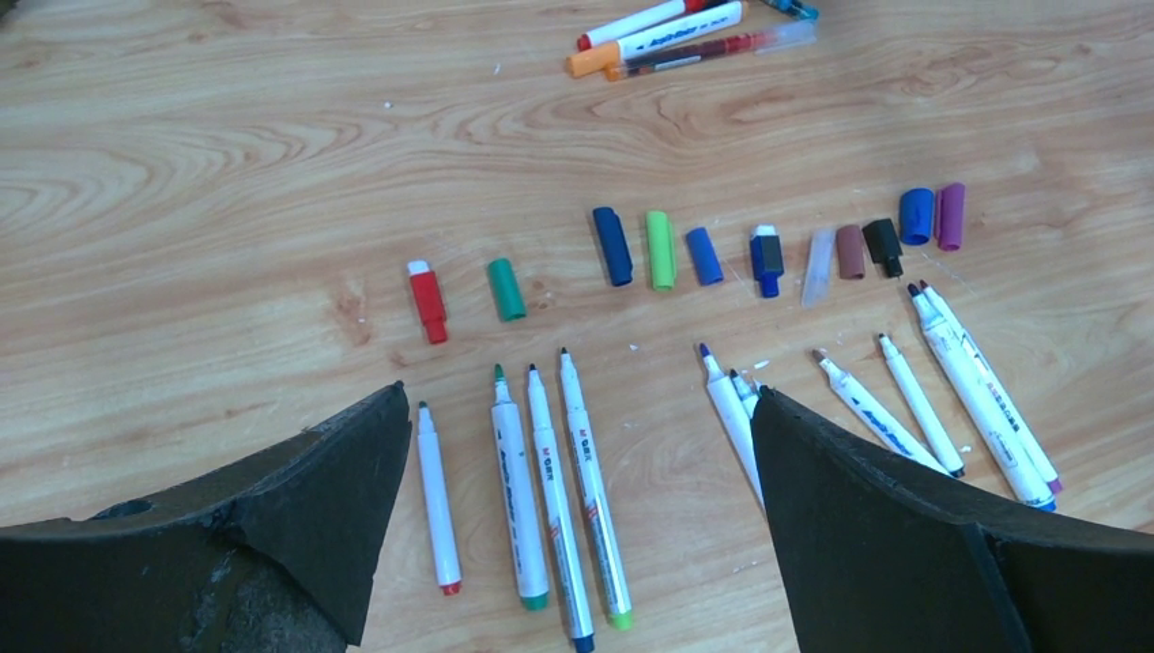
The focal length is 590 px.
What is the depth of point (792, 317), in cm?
32.3
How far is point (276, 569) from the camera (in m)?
0.08
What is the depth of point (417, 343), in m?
0.28
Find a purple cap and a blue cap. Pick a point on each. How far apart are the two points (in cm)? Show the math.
Purple cap: pixel (951, 196), depth ≈ 35.0 cm
Blue cap: pixel (702, 255), depth ≈ 31.4 cm
Offset in the image plane ≈ 16.2 cm
Depth offset = 35.0 − 31.4 = 3.6 cm
Distance = √(offset in the image plane² + depth offset²) = √(16.2² + 3.6²) = 16.6 cm
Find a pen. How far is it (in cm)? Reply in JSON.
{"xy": [562, 538], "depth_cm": 26.6}
